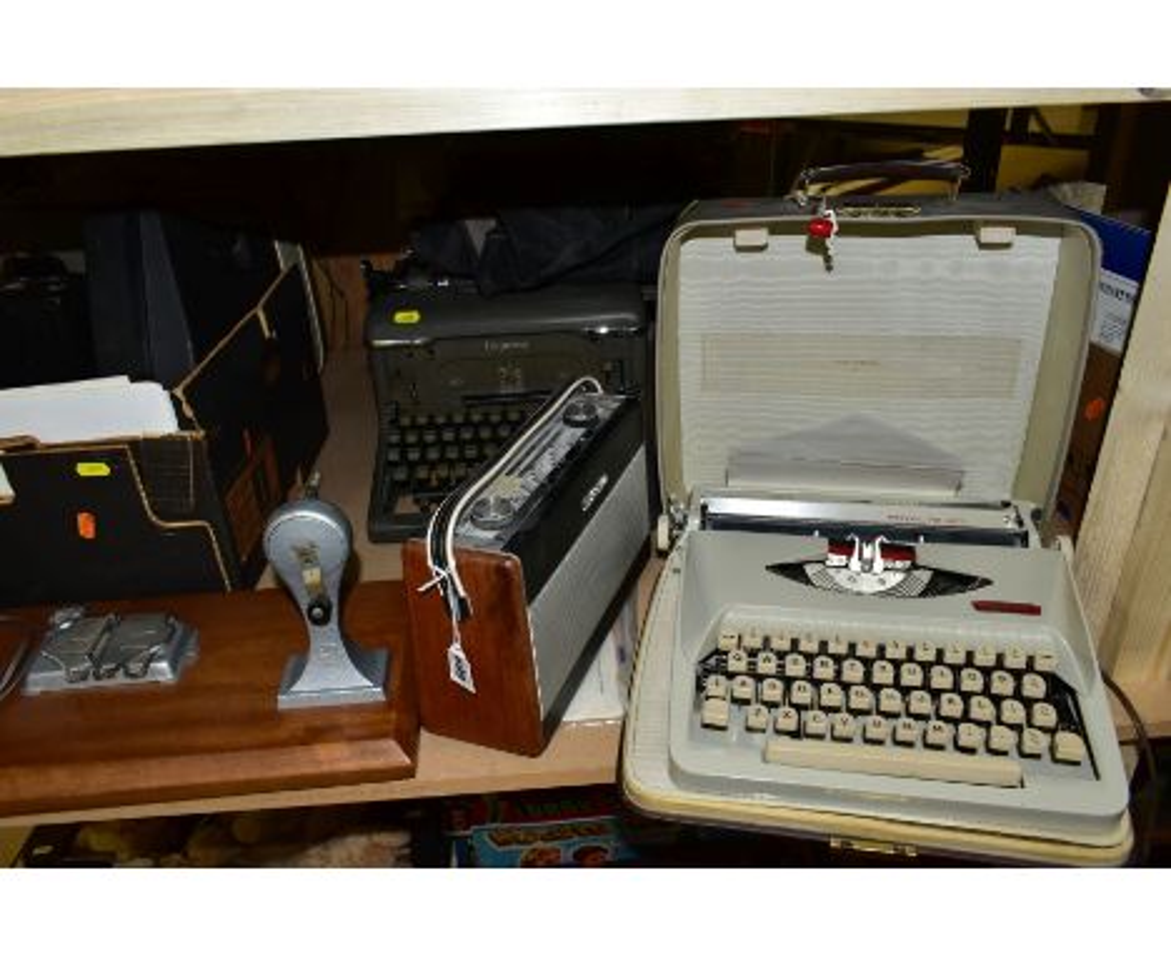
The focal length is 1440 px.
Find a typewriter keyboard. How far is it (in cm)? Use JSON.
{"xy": [892, 706], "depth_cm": 103.0}
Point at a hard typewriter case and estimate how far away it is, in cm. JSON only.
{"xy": [861, 369], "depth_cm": 116.6}
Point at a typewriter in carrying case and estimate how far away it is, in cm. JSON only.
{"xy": [874, 531], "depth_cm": 114.7}
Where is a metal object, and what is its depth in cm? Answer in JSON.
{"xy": [316, 599], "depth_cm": 105.6}
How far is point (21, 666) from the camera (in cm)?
112.0
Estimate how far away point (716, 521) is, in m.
1.18
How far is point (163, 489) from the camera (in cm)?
113.8
